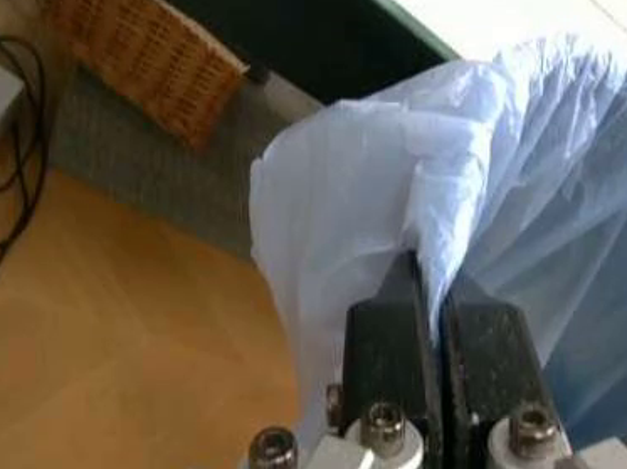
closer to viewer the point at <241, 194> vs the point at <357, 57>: the point at <357, 57>
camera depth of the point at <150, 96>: 38.9in
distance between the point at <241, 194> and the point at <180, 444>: 14.4in
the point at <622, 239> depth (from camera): 7.1in
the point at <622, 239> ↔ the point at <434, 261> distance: 4.1in
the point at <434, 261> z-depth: 4.7in
